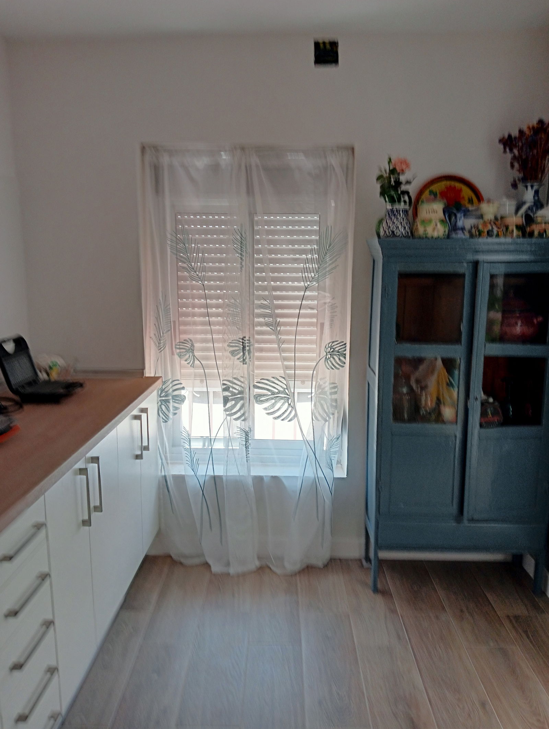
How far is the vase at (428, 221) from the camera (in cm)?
251.5
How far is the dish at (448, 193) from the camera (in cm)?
262.3
